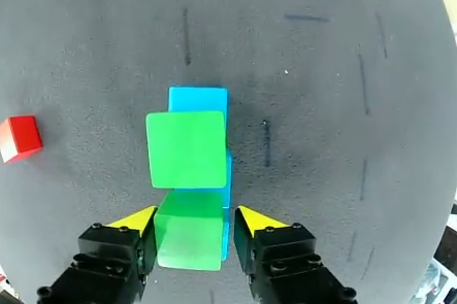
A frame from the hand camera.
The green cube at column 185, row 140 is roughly 3 centimetres across.
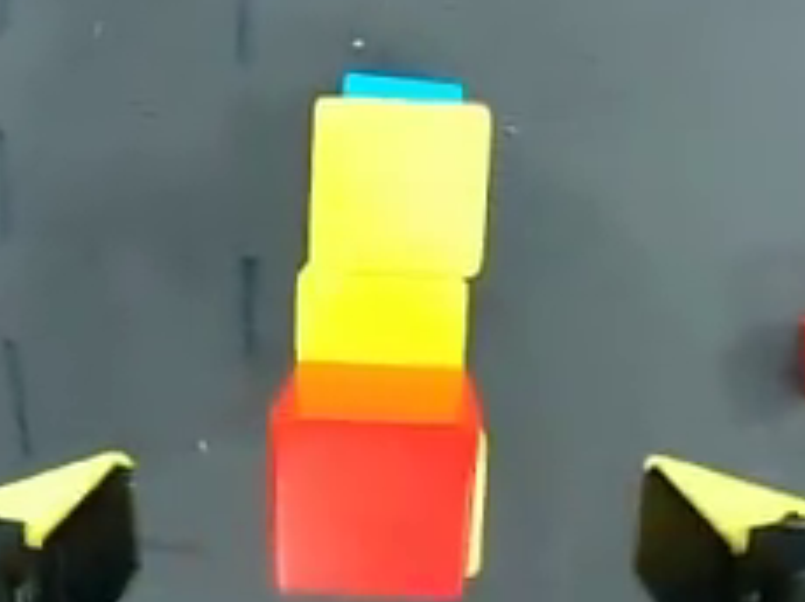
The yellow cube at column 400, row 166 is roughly 3 centimetres across.
